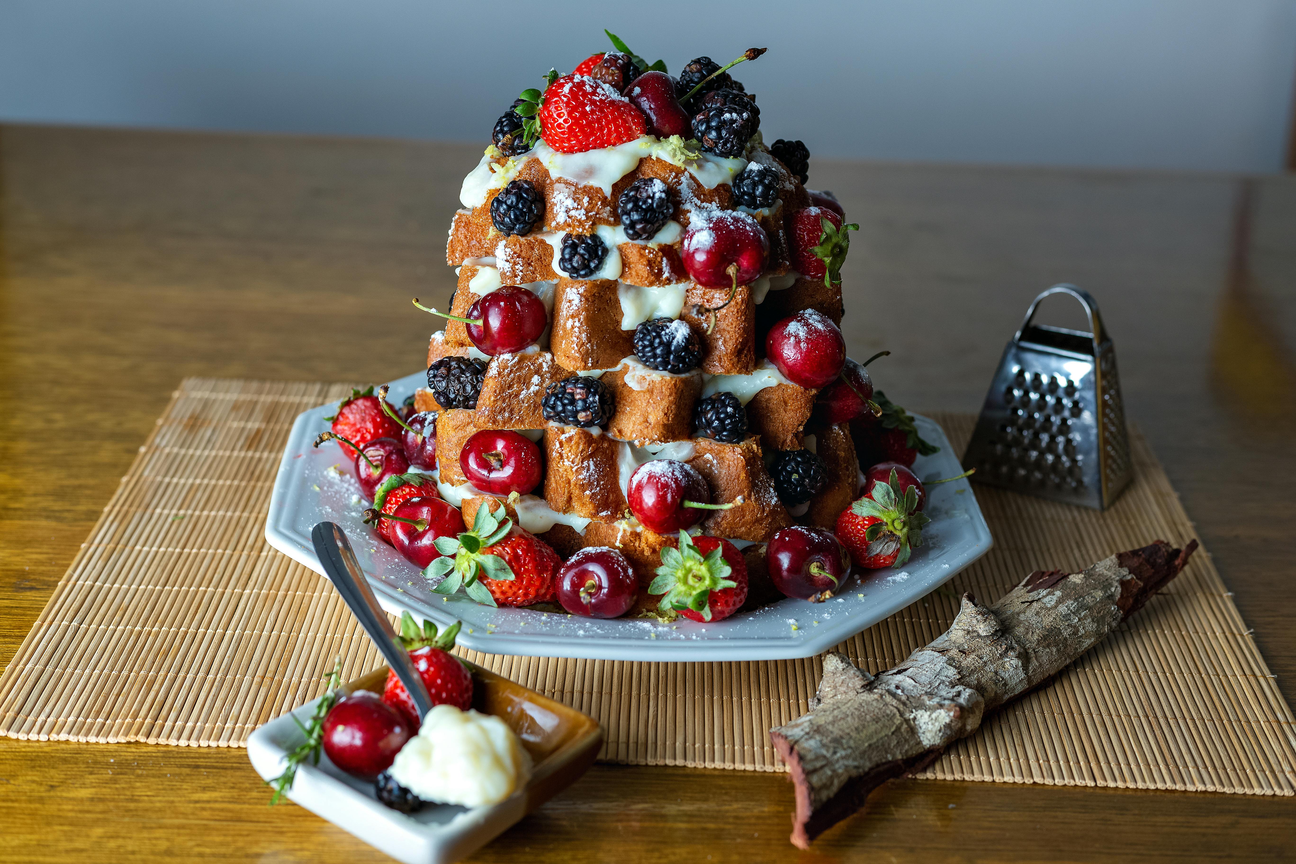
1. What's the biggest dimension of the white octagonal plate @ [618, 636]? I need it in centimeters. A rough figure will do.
23 centimetres
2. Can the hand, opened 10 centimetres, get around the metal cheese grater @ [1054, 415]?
yes
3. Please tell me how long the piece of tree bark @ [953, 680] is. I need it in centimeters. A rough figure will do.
15 centimetres
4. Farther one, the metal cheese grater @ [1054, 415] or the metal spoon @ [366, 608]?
the metal cheese grater
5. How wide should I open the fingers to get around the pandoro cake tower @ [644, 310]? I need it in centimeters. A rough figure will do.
14 centimetres
